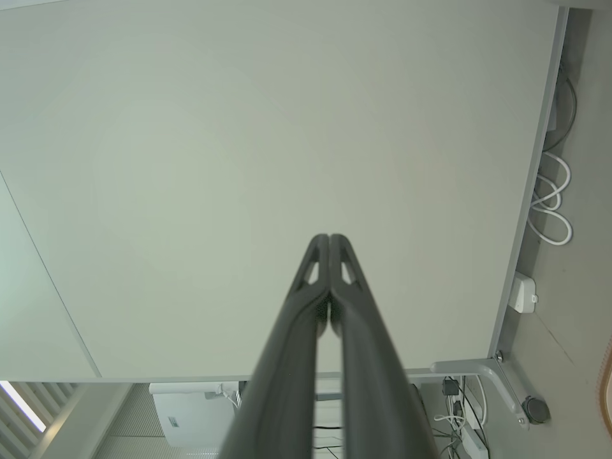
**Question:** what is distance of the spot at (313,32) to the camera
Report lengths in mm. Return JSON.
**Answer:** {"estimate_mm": 541}

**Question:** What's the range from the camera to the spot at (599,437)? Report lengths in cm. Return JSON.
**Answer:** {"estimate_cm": 54.1}

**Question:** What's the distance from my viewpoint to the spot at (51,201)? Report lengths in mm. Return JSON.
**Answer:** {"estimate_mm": 725}

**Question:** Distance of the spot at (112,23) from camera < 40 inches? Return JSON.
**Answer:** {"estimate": true}

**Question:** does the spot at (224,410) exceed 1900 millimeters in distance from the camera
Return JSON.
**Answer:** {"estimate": false}

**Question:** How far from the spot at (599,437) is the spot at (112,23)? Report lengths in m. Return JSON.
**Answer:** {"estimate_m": 1.201}

